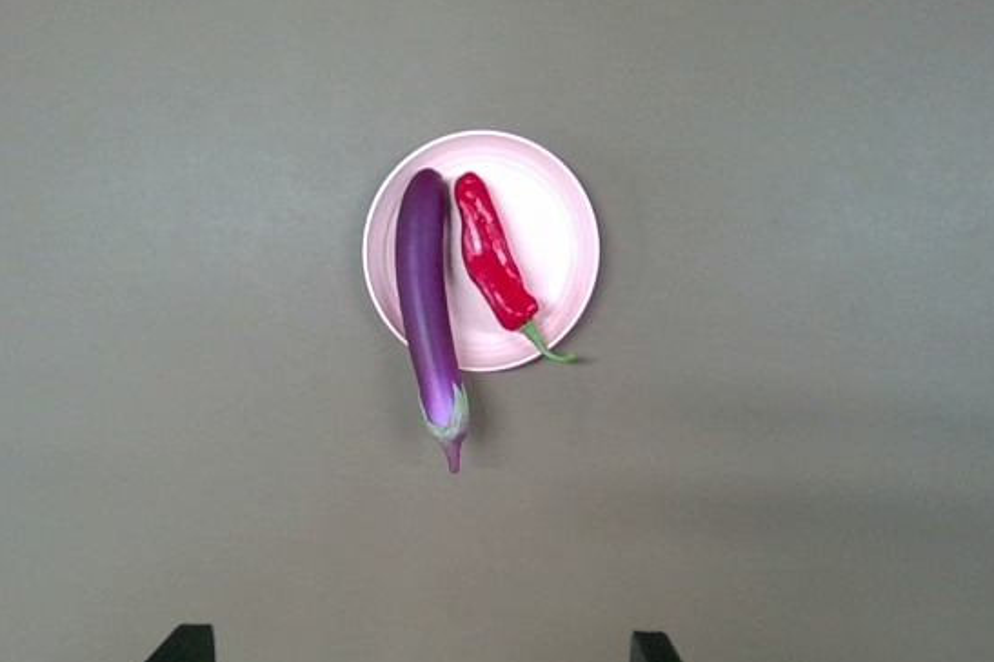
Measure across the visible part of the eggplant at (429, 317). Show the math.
Actual size ~ 22.6 cm
Endpoints: (416, 174), (442, 448)
Apparent size = sqrt((442 - 416)**2 + (448 - 174)**2) = 275 px
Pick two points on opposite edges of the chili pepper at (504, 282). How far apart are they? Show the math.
Actual size ~ 15.7 cm
Endpoints: (454, 186), (542, 354)
Apparent size = sqrt((542 - 454)**2 + (354 - 186)**2) = 190 px
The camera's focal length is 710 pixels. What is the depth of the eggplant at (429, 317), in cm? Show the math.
Depth = focal length * actual size / apparent size = 710 * 22.6 / 275 = 58.3 cm
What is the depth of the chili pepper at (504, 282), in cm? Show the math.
Depth = focal length * actual size / apparent size = 710 * 15.7 / 190 = 58.7 cm
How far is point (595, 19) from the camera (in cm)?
57.5
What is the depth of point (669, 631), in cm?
65.7
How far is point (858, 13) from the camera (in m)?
0.559
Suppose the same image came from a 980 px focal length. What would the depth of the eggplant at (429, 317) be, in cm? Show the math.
Depth = focal length * actual size / apparent size = 980 * 22.6 / 275 = 80.5 cm
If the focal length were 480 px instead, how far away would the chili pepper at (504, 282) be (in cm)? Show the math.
Depth = focal length * actual size / apparent size = 480 * 15.7 / 190 = 39.7 cm
